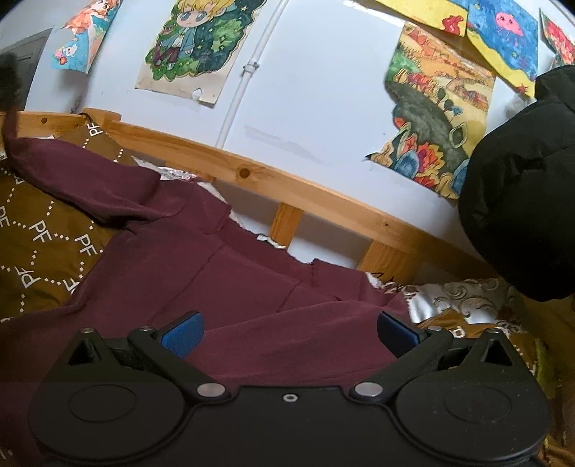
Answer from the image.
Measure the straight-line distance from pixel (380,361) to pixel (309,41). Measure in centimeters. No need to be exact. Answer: 61 centimeters
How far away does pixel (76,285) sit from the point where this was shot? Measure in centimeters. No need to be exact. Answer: 25 centimeters or so.
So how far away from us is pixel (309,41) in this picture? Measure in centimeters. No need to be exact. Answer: That's 46 centimeters.
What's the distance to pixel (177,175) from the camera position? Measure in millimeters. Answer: That's 485 millimeters.
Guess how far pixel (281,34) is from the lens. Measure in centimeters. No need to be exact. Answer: Around 46 centimeters.
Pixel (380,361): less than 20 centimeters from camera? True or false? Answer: False.
